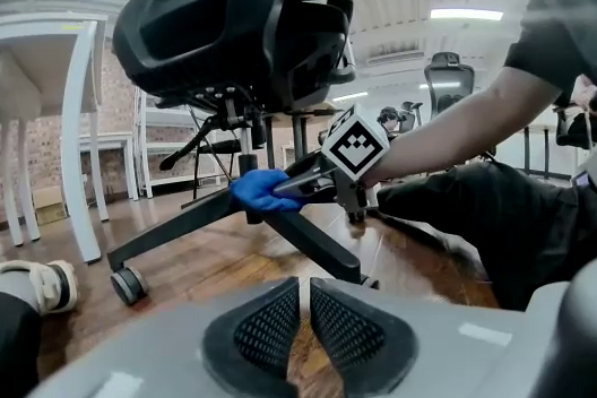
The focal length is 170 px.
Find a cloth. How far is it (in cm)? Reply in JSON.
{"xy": [253, 187], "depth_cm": 28.6}
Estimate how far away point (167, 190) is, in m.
2.027
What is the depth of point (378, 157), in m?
0.207
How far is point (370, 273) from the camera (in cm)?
29.4
